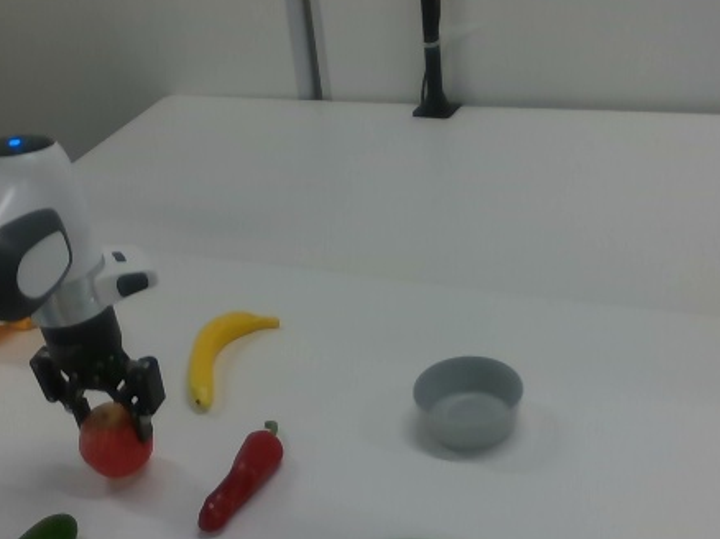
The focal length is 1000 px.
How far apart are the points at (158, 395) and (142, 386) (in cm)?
3.4
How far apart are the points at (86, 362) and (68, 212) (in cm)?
16.4
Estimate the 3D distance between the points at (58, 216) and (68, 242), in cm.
2.9
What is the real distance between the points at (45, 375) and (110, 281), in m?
0.162
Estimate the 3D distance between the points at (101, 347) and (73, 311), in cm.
5.8
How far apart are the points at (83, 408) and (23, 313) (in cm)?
24.9
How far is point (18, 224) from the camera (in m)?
0.852
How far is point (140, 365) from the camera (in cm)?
101.5
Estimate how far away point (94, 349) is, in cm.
99.2
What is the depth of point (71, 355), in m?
0.990
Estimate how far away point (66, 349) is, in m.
0.986
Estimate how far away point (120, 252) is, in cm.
100.0
